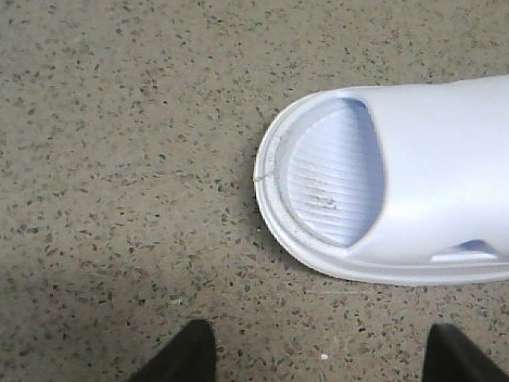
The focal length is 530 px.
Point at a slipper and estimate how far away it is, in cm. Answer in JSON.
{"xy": [466, 180], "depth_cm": 21.9}
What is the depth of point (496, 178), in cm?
22.0
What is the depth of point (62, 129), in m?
0.230
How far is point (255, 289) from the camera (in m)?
0.228
